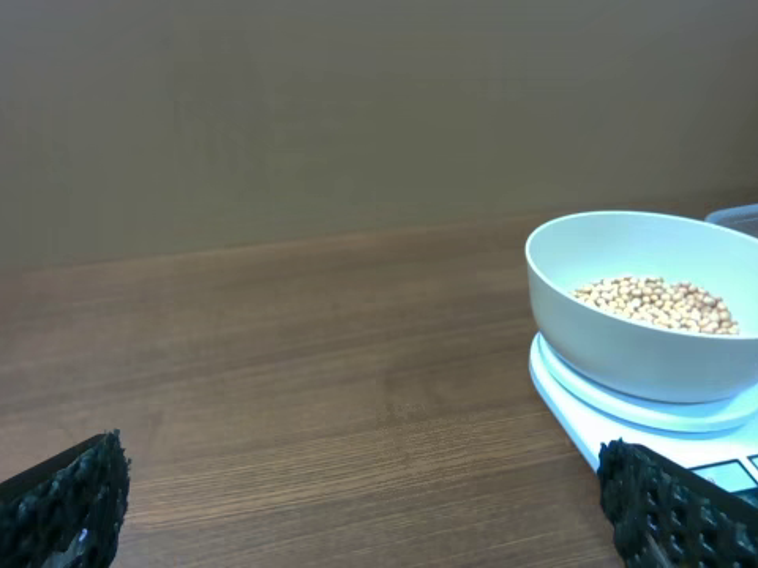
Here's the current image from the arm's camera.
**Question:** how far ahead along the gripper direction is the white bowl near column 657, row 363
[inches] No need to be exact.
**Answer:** Depth-wise, along the approach, the white bowl near column 657, row 363 lies in front of the fingers by 6 inches.

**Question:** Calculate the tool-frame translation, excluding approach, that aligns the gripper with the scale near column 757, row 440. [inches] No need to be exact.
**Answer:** To center the scale near column 757, row 440 on the tool axis, the gripper moves 9 inches right and 5 inches down.

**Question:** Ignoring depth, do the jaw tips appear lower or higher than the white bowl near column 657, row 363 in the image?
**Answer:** The jaw tips are lower in the image.

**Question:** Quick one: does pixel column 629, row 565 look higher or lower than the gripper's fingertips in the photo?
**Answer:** In the photo, pixel column 629, row 565 appears lower than the gripper's fingertips.

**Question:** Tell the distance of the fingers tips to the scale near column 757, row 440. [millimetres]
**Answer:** Distance from the claw tips to the scale near column 757, row 440 is estimated at 299 millimetres.

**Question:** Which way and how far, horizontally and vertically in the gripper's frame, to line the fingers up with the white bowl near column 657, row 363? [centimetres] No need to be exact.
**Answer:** The sideways and vertical offset from the gripper's axis to the white bowl near column 657, row 363 is 15 centimetres right and 8 centimetres down.

